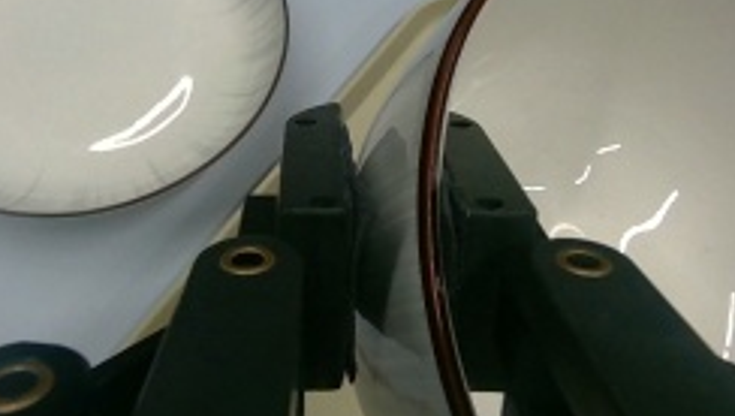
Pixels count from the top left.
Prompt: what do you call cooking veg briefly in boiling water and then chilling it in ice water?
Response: blanching

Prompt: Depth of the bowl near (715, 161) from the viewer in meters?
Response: 0.133

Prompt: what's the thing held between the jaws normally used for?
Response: serving food

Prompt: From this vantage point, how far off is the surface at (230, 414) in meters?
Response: 0.052

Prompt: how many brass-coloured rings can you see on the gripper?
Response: three

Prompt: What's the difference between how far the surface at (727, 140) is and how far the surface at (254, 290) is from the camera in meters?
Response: 0.066

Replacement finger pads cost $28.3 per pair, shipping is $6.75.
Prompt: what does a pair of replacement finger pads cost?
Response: $28.3

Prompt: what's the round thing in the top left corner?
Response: white dish with a dark rim

